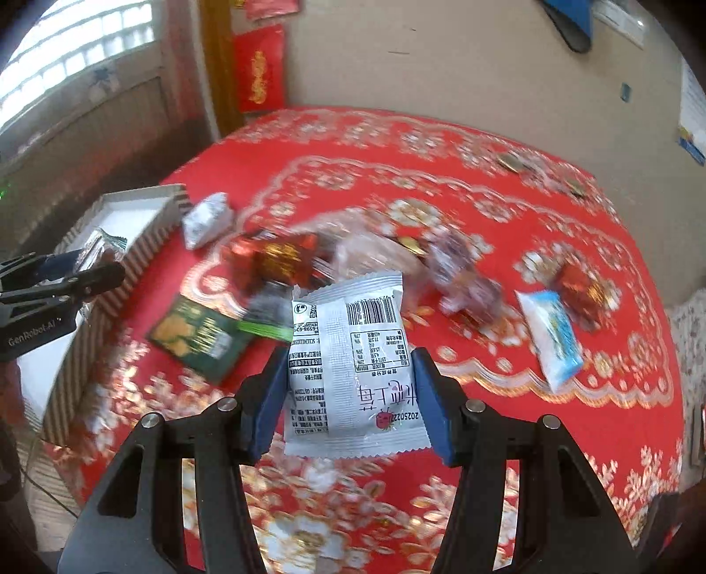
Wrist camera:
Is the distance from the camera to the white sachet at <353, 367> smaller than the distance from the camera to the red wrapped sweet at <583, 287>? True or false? True
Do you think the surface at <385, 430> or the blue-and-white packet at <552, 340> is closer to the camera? surface at <385, 430>
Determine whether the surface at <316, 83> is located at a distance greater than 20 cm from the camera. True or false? True
